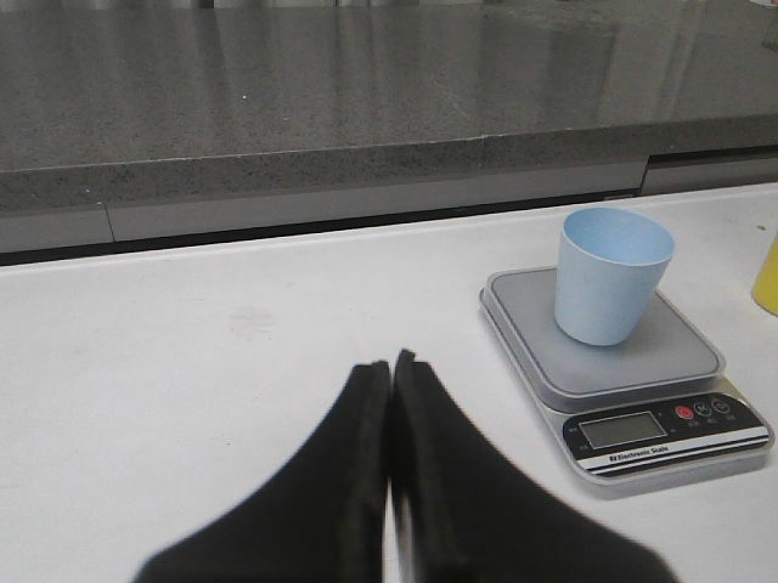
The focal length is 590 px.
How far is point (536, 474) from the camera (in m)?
0.392
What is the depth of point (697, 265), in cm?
59.9
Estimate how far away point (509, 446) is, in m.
0.411
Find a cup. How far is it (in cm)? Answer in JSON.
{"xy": [613, 277], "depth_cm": 39.4}
